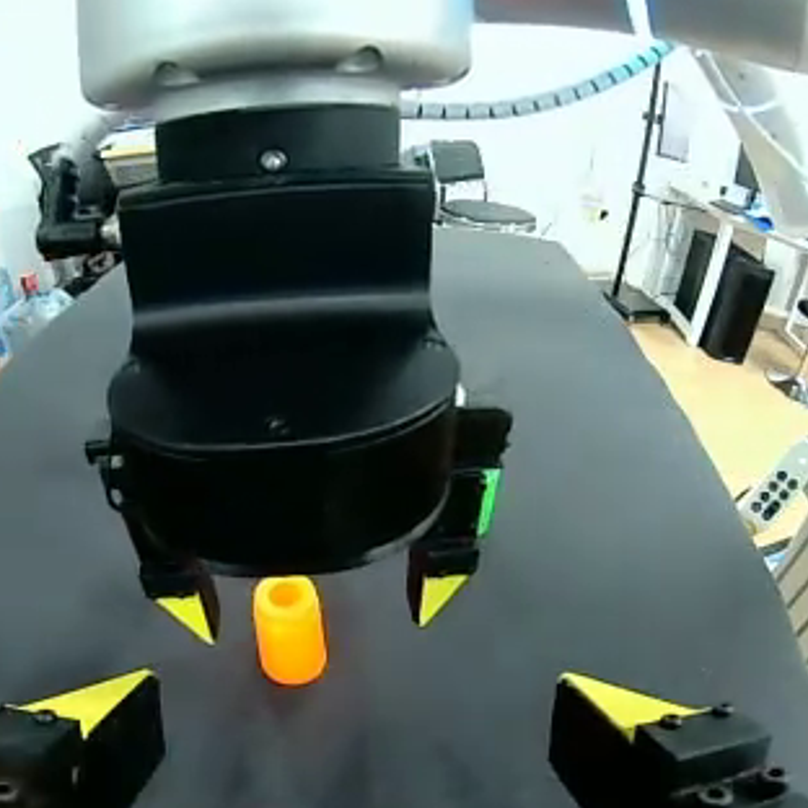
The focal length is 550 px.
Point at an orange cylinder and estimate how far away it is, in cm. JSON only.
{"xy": [286, 602], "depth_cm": 23.3}
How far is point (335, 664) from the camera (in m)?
0.26
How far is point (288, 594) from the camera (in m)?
0.23
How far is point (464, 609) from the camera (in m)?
0.28
